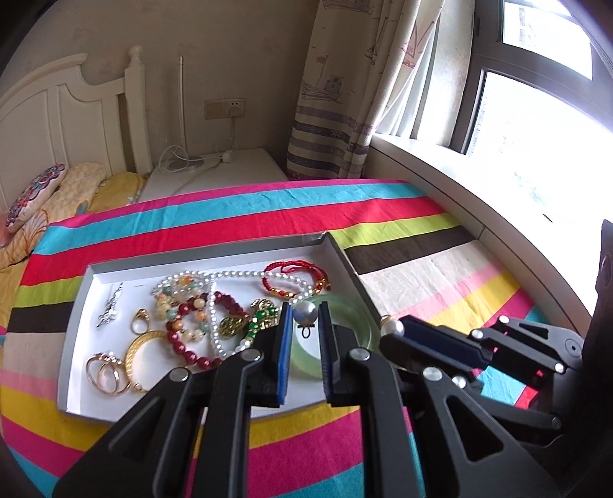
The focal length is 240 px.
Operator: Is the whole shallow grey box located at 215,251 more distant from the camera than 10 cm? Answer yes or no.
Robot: yes
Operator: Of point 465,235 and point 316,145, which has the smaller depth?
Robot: point 465,235
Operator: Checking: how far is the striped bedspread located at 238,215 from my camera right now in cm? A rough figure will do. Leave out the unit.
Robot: 34
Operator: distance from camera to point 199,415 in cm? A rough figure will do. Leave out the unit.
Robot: 6
